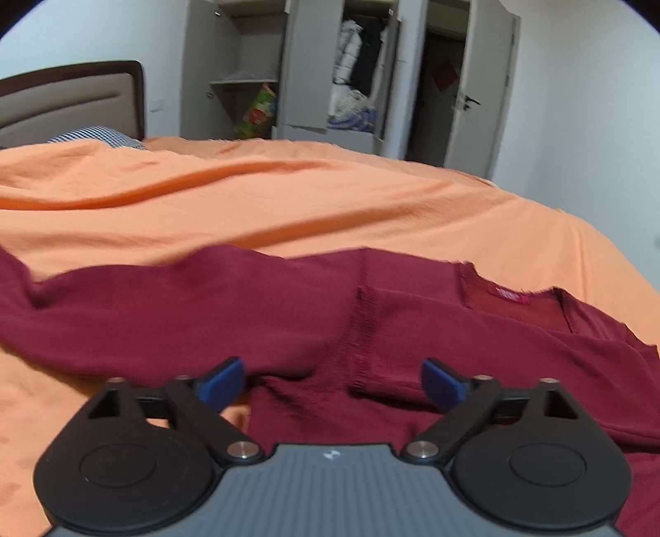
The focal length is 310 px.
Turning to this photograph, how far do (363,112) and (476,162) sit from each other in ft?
3.418

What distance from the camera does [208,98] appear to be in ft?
7.952

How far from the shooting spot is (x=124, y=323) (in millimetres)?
195

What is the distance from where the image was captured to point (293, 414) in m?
0.158

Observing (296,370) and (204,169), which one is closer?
(296,370)

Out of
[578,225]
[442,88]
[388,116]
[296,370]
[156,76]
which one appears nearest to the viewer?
[296,370]

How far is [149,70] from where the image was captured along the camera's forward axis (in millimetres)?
1576

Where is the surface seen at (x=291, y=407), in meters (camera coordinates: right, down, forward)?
(-0.021, 0.067, 0.161)

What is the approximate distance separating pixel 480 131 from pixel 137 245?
245.2 cm

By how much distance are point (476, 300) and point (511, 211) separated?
1.283 ft

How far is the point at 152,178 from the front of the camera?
43.0 cm

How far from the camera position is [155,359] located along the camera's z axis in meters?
0.166

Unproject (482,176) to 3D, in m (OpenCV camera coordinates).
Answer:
(1.361, -0.971, 2.353)

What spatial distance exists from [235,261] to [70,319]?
0.525ft

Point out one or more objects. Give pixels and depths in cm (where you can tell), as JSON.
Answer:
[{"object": "open grey wardrobe", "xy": [312, 66], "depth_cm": 211.7}, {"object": "orange bedcover", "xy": [288, 198], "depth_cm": 40.7}, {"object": "padded headboard", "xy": [70, 103]}, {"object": "checked pillow", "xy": [99, 135]}]

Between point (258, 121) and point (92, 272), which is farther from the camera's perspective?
point (258, 121)

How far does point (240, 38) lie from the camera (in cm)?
244.0

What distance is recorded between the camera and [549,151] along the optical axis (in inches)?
74.52
